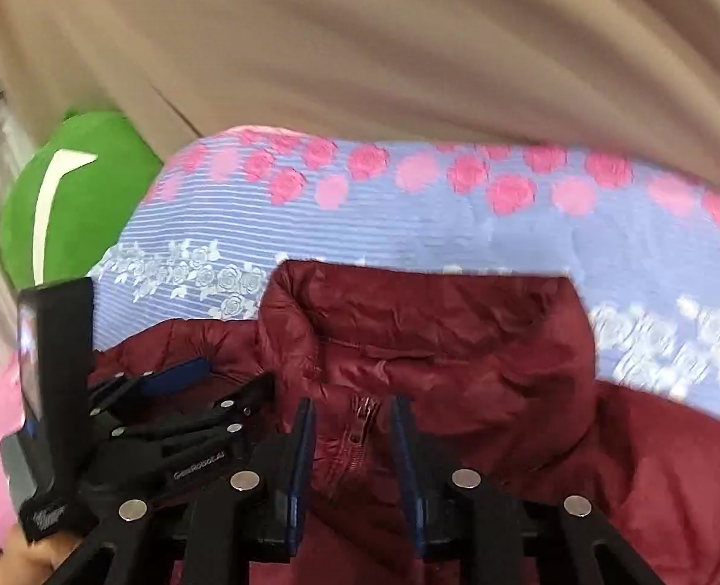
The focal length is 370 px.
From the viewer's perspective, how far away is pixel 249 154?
355mm

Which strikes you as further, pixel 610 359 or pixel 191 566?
pixel 610 359

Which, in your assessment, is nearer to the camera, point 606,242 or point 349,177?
point 606,242

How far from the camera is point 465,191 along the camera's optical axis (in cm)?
27.0

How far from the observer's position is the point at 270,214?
0.333 m

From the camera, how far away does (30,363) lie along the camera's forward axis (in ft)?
0.345

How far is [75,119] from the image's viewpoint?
421mm

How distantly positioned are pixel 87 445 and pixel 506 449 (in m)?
0.197

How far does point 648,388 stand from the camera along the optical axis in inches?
5.73

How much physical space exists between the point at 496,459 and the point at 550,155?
21.9 cm

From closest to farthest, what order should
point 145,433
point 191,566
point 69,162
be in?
1. point 191,566
2. point 145,433
3. point 69,162

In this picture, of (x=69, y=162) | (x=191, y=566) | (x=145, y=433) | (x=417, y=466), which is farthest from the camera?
(x=69, y=162)

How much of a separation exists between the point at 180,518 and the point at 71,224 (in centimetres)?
57.6

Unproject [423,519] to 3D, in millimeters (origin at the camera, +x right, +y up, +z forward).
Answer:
(14, -46, 64)

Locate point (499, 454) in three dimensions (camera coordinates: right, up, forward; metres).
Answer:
(0.064, -0.072, 0.146)

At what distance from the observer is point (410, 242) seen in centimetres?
27.3

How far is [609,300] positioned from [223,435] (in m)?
0.228

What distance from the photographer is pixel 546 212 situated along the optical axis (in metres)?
0.228

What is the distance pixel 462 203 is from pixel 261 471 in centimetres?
24.2

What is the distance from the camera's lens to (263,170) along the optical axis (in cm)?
34.5

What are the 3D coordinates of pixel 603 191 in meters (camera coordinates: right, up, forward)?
(0.171, 0.073, 0.210)

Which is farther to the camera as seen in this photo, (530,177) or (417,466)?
(530,177)

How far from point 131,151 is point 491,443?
0.587 meters
